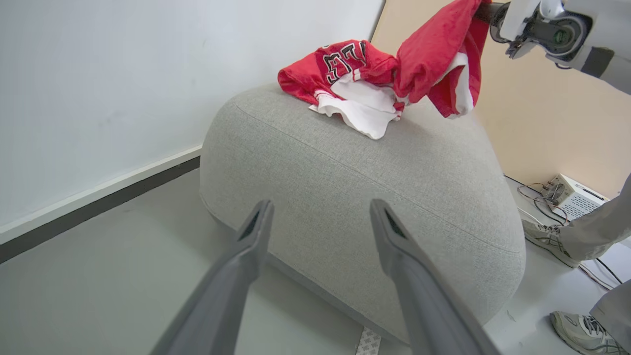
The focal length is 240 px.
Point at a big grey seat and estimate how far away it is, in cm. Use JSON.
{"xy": [345, 172], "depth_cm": 34.2}
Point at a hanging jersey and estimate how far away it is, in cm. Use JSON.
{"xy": [434, 54], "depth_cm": 31.1}
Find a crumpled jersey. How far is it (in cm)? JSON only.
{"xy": [345, 69], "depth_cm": 40.2}
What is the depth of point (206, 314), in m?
0.059
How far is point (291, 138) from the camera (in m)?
0.362
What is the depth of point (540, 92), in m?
1.146
